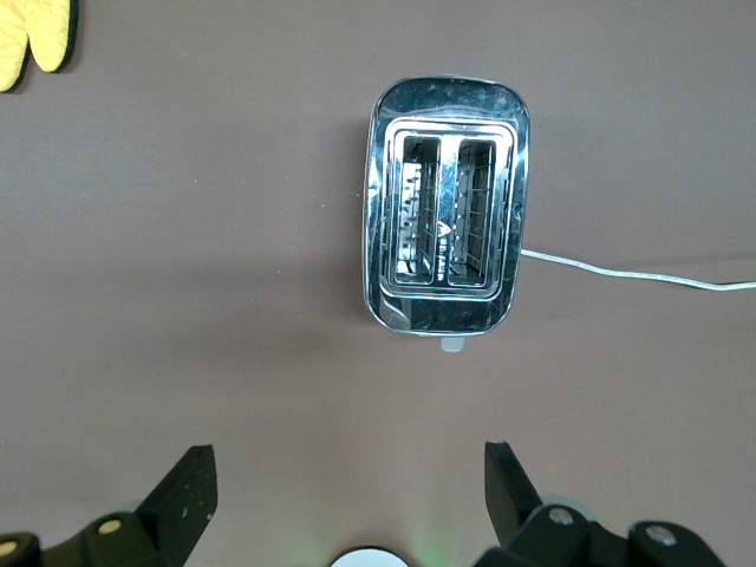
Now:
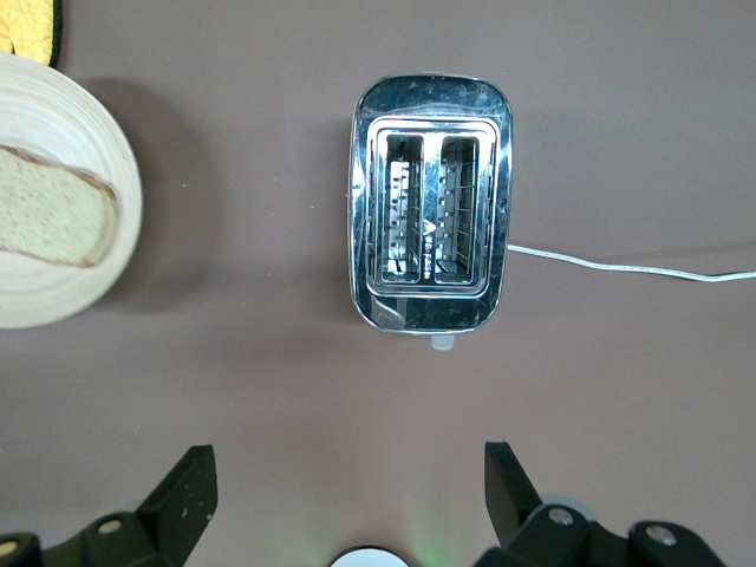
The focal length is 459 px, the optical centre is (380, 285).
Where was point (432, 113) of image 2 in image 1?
[451, 116]
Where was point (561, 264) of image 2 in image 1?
[571, 269]
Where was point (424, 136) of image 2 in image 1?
[442, 138]
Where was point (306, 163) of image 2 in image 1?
[318, 162]
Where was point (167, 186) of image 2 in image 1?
[177, 181]
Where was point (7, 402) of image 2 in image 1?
[9, 395]
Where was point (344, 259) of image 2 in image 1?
[356, 258]
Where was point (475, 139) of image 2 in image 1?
[492, 143]
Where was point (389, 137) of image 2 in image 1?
[406, 138]
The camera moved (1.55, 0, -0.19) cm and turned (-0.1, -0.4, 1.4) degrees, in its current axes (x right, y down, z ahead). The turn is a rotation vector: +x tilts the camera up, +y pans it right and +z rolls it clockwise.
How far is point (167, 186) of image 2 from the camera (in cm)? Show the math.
Match in image 1: (177, 181)
Lens distortion: small
Corrected for the turn = (177, 181) rotated by (0.1, 0.4, -1.4) degrees = (178, 185)
Disparity in x = 178 - 167 = 11 px
Pixels from centre = 178 - 380 = -202 px
Depth = (focal length * move right - pixels from centre * move ahead) / disparity = (459 * 1.55 - (-202) * (-0.19)) / 11 = (711.45 - 38.38) / 11 = 673.07 / 11 = 61.2 cm
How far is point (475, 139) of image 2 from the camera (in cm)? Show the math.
Match in image 1: (492, 143)
Lens distortion: small
Corrected for the turn = (492, 143) rotated by (0.1, 0.4, -1.4) degrees = (492, 139)
Disparity in x = 492 - 475 = 17 px
Pixels from centre = 492 - 380 = 112 px
Depth = (focal length * move right - pixels from centre * move ahead) / disparity = (459 * 1.55 - 112 * (-0.19)) / 17 = (711.45 - (-21.28)) / 17 = 732.73 / 17 = 43.1 cm
